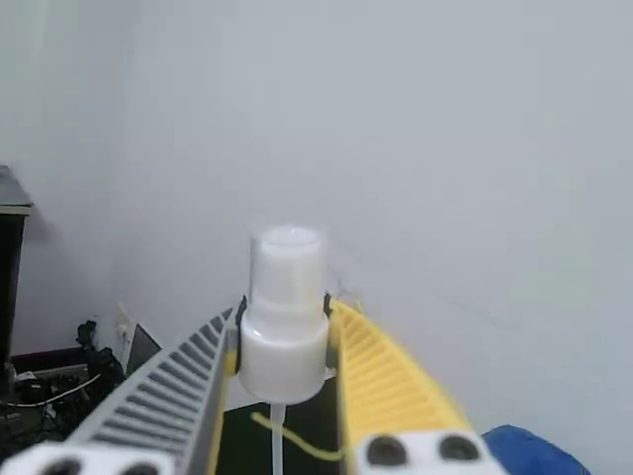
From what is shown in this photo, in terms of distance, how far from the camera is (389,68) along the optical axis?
0.49m

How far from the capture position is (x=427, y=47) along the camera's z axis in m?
0.46

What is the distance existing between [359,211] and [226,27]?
1.190 feet

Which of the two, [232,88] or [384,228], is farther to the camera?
[232,88]

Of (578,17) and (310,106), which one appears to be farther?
(310,106)

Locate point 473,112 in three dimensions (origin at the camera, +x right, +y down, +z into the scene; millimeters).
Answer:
(159, -112, 427)

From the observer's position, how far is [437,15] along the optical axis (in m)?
0.45

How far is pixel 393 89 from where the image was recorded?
48.5 centimetres

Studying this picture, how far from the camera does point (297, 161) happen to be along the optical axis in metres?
0.58

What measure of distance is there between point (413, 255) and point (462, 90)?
170 mm

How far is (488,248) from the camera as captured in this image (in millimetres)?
421

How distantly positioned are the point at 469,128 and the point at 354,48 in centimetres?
17.3

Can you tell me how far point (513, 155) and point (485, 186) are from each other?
0.04 meters

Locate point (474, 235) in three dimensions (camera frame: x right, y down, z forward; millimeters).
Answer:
(162, 4, 429)

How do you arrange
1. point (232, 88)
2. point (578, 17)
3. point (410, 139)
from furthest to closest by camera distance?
1. point (232, 88)
2. point (410, 139)
3. point (578, 17)

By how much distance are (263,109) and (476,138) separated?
1.004ft

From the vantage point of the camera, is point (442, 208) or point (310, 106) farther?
point (310, 106)

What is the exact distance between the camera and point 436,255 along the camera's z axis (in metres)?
0.46

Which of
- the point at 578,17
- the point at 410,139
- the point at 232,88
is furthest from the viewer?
the point at 232,88

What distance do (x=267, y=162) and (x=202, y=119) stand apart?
17.1cm

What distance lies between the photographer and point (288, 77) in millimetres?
590

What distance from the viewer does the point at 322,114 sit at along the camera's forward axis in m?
0.55

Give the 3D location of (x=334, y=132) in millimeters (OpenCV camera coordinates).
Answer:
(36, -119, 540)
